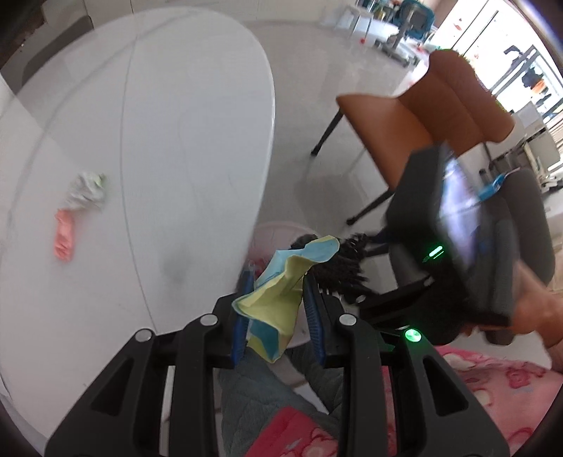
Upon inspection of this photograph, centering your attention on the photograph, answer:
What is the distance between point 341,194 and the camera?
1084 millimetres

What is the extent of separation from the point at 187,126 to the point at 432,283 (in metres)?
0.275

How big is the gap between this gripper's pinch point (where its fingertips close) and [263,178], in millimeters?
123

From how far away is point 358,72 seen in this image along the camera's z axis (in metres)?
1.451

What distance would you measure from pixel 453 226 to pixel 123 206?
27.3cm

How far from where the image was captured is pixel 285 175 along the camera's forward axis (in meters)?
1.061

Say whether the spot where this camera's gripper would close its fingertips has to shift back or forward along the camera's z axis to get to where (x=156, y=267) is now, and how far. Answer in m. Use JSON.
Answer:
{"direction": "forward", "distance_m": 0.050}

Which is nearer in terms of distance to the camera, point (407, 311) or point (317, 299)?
point (317, 299)

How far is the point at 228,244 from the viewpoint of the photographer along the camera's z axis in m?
0.195

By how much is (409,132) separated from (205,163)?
85.3cm

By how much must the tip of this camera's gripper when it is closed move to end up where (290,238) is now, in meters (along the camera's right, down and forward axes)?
(0.029, -0.018, 0.336)

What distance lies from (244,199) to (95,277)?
0.184 meters

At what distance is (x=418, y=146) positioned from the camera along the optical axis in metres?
0.688

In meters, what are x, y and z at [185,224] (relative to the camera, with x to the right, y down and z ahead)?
(-0.087, -0.006, 0.194)

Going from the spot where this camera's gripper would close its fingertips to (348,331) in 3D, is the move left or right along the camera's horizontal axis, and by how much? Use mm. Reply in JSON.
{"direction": "right", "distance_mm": 27}

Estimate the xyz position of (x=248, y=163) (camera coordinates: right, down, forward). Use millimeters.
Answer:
(-30, -69, 218)

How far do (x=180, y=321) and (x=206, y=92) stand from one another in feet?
0.909

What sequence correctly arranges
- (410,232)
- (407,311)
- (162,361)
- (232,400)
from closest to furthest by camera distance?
(162,361) < (410,232) < (407,311) < (232,400)

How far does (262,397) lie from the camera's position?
1.189 ft

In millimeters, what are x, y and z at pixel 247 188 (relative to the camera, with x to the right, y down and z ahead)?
(-29, -41, 211)

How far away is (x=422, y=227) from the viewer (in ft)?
0.258

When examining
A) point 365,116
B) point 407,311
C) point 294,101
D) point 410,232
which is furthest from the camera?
point 294,101

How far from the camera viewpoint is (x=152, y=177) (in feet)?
0.657

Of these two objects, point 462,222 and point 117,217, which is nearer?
point 462,222

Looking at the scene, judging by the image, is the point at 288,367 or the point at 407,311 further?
the point at 288,367

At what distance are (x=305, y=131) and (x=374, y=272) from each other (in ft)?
2.825

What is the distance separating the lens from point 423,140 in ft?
2.314
